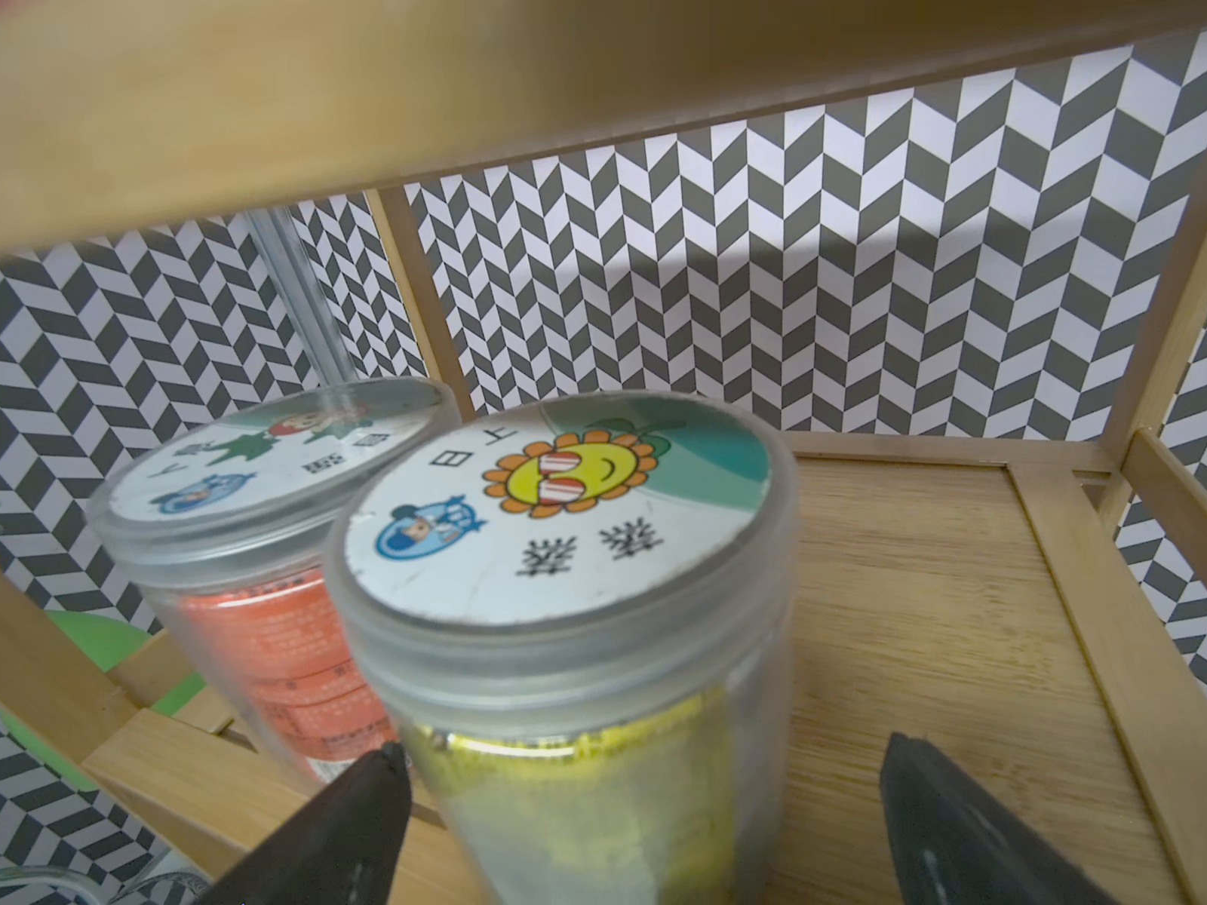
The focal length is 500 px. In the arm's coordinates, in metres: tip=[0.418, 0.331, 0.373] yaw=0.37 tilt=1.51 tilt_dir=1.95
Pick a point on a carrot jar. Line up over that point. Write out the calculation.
Carrot jar: pixel (257, 485)
Going straight down, the gripper lands at: (618, 764)
Offset right in the image ≈ -0.074 m
Offset up in the image ≈ 0.036 m
Image right, in the arm's axes = (cos(yaw), sin(yaw)) = (cos(0.37), sin(0.37)) = (0.932, 0.362)
Image up, in the arm's axes = (-sin(yaw), cos(yaw)) = (-0.362, 0.932)
Move = offset right * image right + offset up * image up = -0.074 * (0.932, 0.362) + 0.036 * (-0.362, 0.932) = (-0.082, 0.007) m
Target = tip + move = (0.418, 0.331) + (-0.082, 0.007) = (0.336, 0.338) m
Distance to move = sqrt((-0.082)^2 + 0.007^2) = 0.082 m
Lined up to begin with (within 0.02 m)? 0.082 >= 0.02, so no
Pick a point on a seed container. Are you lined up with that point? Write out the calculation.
Seed container: pixel (555, 510)
Going straight down, the gripper lands at: (618, 764)
Offset right in the image ≈ -0.004 m
Offset up in the image ≈ 0.014 m
Image right, in the arm's axes = (cos(yaw), sin(yaw)) = (cos(0.37), sin(0.37)) = (0.932, 0.362)
Image up, in the arm's axes = (-sin(yaw), cos(yaw)) = (-0.362, 0.932)
Move = offset right * image right + offset up * image up = -0.004 * (0.932, 0.362) + 0.014 * (-0.362, 0.932) = (-0.009, 0.012) m
Target = tip + move = (0.418, 0.331) + (-0.009, 0.012) = (0.409, 0.343) m
Distance to move = sqrt((-0.009)^2 + 0.012^2) = 0.015 m
Lined up (within 0.02 m)? 0.015 < 0.02, so yes
